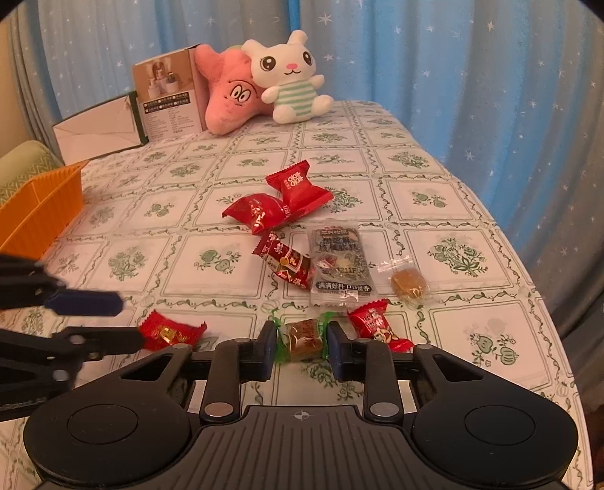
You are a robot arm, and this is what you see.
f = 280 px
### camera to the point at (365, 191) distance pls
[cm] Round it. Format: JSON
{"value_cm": 29}

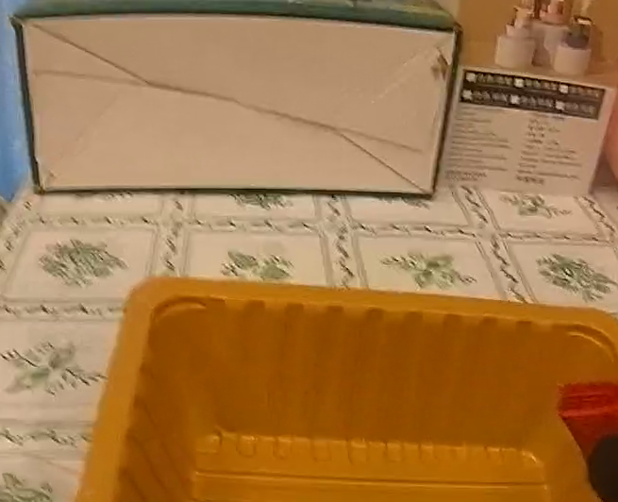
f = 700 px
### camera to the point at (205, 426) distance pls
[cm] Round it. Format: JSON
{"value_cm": 29}

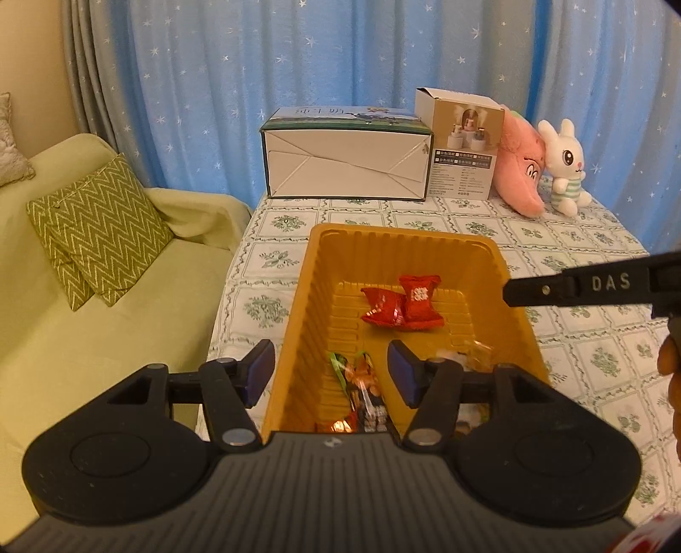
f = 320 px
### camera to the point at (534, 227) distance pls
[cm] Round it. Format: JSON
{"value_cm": 48}

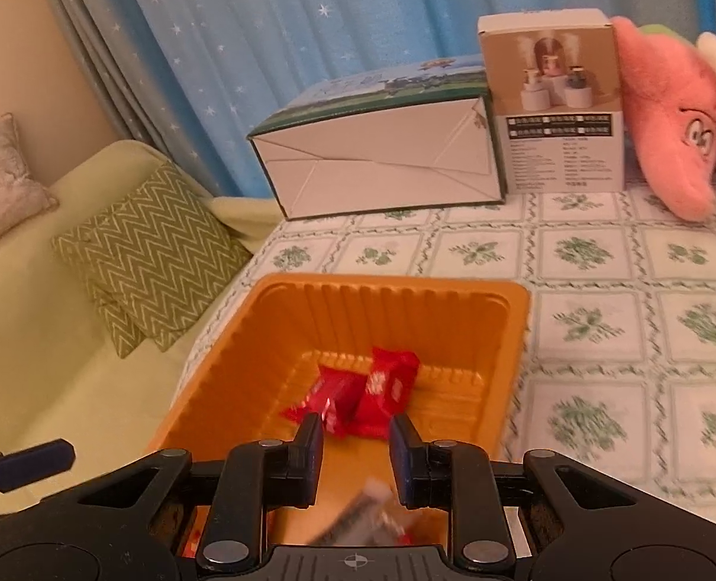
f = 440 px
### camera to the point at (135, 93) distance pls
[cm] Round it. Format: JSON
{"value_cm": 112}

